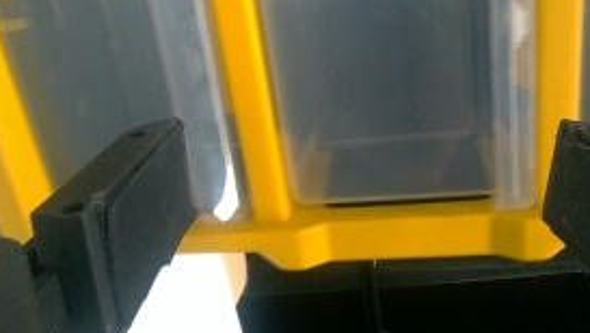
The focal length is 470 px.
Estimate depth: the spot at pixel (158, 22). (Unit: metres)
0.141 metres
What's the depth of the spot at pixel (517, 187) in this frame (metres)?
0.146 metres
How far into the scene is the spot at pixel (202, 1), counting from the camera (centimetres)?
13.9 centimetres
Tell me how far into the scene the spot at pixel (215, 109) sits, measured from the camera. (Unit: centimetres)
15.2 centimetres
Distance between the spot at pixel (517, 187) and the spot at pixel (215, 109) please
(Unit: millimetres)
100 millimetres
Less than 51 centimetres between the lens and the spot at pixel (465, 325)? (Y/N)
N
